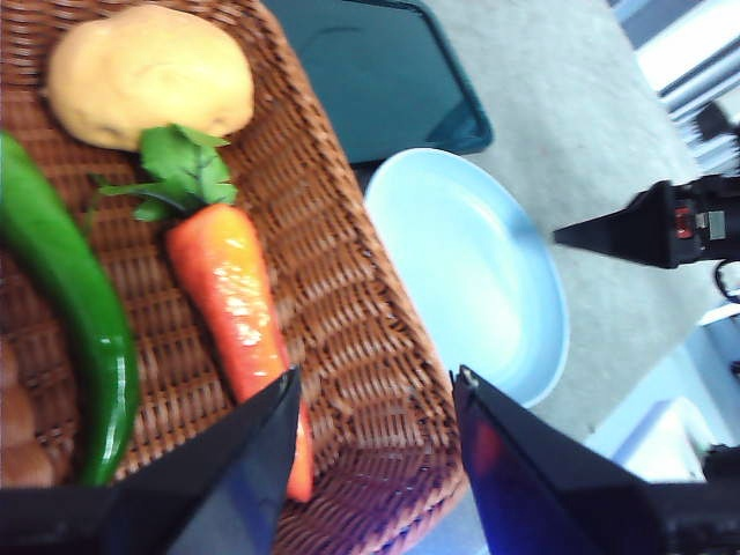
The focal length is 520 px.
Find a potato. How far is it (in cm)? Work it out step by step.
Pixel: (148, 71)
Opposite edges: (43, 92), (248, 60)
Apparent span = √((248 - 43)² + (92 - 60)²) = 207 px
Physical span ≈ 9.2 cm
Distance = focal length · physical span / apparent span = 520 · 9.2 / 207 = 23.1 cm
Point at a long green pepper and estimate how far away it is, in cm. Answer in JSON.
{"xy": [68, 301], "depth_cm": 20.4}
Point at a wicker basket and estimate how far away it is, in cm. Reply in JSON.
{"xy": [347, 335], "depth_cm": 27.7}
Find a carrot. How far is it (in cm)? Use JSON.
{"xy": [237, 319], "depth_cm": 23.7}
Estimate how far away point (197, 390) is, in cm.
24.4
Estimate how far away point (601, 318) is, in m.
0.509
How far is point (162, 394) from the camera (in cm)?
23.5
